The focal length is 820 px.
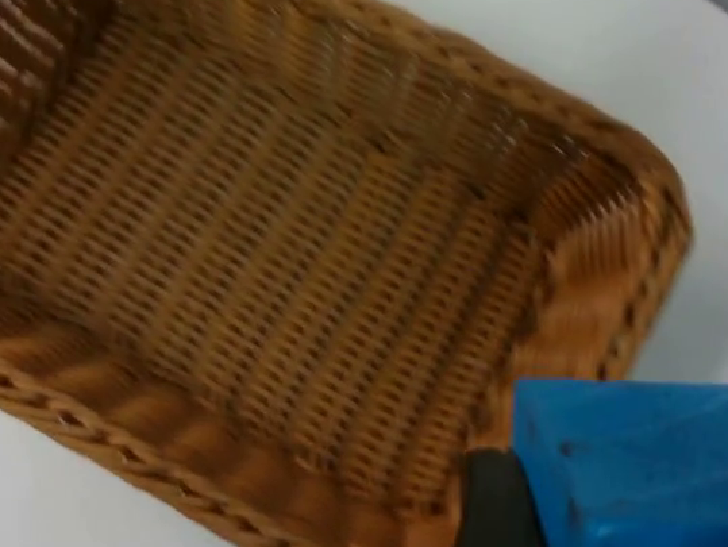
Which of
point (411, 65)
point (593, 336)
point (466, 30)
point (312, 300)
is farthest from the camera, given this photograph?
point (466, 30)

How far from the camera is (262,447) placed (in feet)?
1.08

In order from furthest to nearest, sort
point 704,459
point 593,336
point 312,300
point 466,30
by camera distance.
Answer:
point 466,30 → point 312,300 → point 593,336 → point 704,459

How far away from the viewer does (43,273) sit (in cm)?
35.0

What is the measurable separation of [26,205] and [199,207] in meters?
0.07

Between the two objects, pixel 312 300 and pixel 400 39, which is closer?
pixel 400 39

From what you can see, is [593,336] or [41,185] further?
[41,185]

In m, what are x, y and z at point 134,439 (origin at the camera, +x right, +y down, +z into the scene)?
(-0.078, 0.057, 0.284)

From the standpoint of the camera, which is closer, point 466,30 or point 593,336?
point 593,336

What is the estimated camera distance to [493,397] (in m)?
0.33

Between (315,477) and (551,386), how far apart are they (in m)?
0.23

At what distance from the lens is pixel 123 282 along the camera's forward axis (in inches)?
13.75

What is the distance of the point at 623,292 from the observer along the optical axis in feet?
0.96

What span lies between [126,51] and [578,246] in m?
0.21

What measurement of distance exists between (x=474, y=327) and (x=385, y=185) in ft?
0.24

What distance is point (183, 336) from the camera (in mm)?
344

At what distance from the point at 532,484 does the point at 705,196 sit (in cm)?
29.9

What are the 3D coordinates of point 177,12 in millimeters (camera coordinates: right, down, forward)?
(-81, -114, 364)

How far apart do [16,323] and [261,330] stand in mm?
94

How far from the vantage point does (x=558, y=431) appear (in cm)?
10.1

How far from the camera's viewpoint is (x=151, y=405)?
313mm

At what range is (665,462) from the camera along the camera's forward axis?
3.59 inches

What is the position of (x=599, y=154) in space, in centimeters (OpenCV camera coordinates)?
(8.7, -4.4, 30.4)
